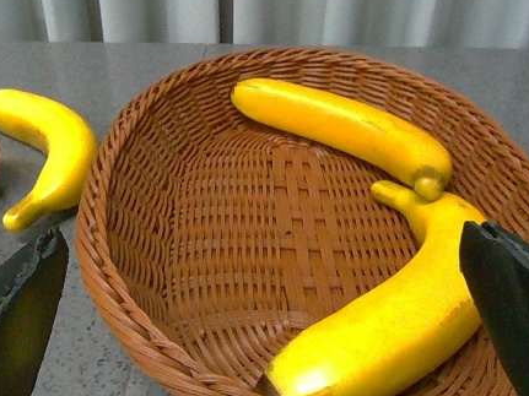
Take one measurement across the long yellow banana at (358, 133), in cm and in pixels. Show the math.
Real size ~ 17.3 cm
Edges: (243, 80), (450, 175)
Size in the image = sqrt((450 - 243)**2 + (175 - 80)**2) = 228 px
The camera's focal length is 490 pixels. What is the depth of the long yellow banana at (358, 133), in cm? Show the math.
Distance from the camera = focal length * real size / size in the image = 490 * 17.3 / 228 = 37.2 cm
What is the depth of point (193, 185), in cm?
34.9
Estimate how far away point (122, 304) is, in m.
0.196
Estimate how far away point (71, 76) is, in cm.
54.4
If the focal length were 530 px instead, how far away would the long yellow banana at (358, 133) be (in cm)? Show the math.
Distance from the camera = focal length * real size / size in the image = 530 * 17.3 / 228 = 40.2 cm
